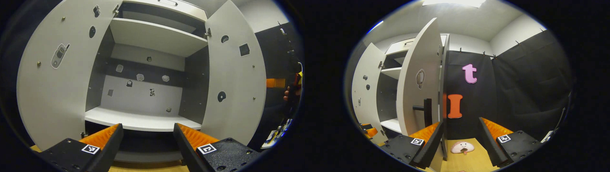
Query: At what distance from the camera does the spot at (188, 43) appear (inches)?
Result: 18.1in
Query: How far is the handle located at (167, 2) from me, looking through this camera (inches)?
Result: 14.6in
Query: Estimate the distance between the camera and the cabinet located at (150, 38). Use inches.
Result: 18.5in
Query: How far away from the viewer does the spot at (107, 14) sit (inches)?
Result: 9.8in
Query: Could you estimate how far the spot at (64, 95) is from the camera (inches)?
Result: 6.4in
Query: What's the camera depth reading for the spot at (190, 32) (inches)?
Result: 21.8in
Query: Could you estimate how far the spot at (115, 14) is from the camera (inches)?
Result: 13.0in
